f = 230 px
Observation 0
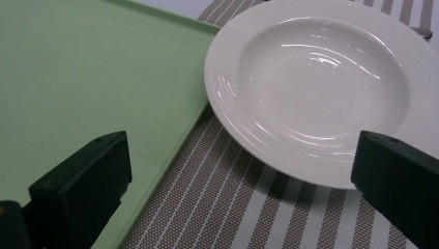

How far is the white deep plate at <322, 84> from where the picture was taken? ~8.9 inches
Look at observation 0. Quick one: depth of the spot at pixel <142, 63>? ~10.1 inches
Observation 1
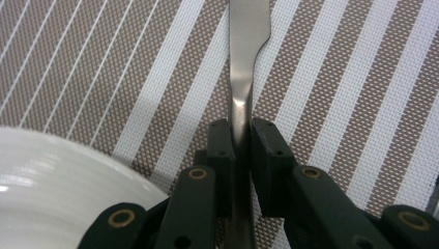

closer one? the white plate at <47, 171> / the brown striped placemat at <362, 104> The white plate
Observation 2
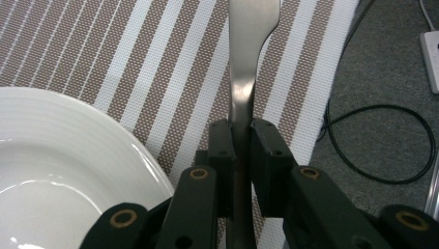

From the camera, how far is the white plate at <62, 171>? ~5.4 inches
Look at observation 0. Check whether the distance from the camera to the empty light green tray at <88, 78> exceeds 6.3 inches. Yep
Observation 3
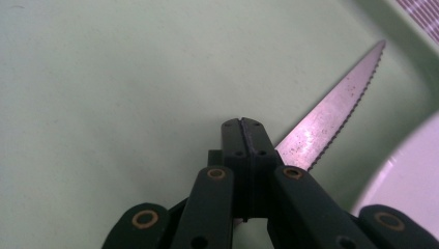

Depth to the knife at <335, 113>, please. ~4.2 inches
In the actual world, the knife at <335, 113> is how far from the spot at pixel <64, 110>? ~5.4 inches
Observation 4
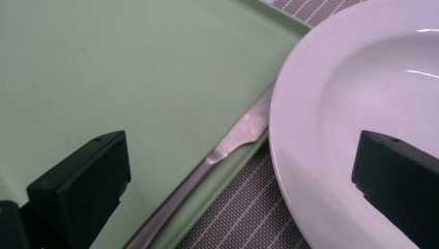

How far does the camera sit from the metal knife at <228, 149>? ~6.5 inches
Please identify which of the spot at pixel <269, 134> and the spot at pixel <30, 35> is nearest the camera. The spot at pixel <269, 134>
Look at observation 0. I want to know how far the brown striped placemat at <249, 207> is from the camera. ~7.1 inches
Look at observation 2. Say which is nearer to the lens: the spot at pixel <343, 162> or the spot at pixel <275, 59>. The spot at pixel <275, 59>
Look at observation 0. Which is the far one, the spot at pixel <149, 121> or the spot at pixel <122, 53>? The spot at pixel <122, 53>
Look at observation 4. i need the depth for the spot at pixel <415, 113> ~6.2 inches
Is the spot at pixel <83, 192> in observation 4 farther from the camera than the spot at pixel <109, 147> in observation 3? Nope
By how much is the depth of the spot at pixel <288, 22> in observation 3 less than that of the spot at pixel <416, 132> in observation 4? 1.7 inches
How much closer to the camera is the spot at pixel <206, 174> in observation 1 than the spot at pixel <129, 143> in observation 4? 4.3 inches
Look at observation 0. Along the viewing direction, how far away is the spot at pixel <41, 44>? ~10.9 inches
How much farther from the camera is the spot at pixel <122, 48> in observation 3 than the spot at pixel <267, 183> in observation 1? 1.7 inches
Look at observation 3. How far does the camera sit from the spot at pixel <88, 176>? ~4.5 inches
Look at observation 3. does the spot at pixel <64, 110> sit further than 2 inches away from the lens Yep
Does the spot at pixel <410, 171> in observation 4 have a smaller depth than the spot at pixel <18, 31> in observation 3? Yep
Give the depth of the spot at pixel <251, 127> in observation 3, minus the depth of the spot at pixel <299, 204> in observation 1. 1.4 inches
